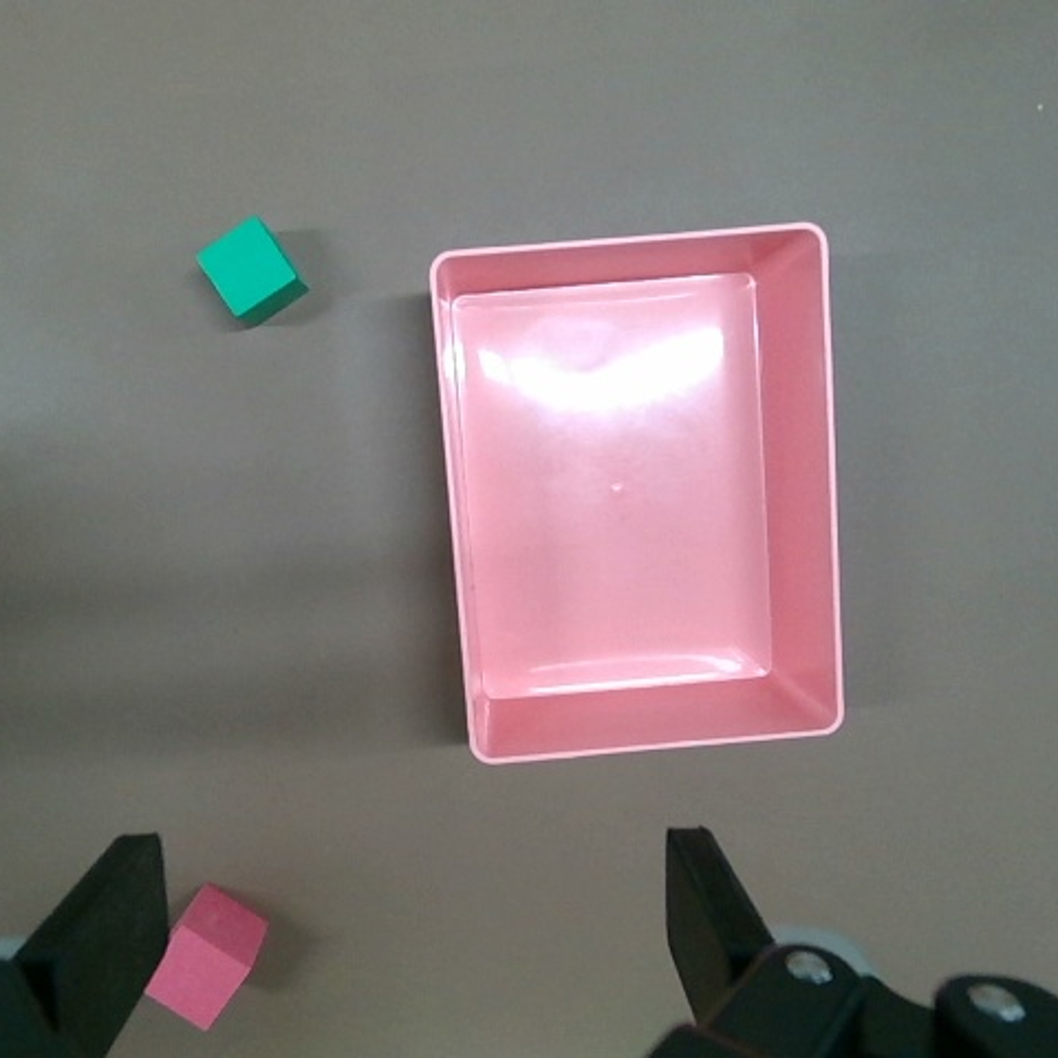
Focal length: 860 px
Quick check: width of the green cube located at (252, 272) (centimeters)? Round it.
5 cm
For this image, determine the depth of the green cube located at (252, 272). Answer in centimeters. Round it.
56 cm
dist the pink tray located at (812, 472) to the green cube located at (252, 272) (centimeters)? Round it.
39 cm
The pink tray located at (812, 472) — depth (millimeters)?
557 mm
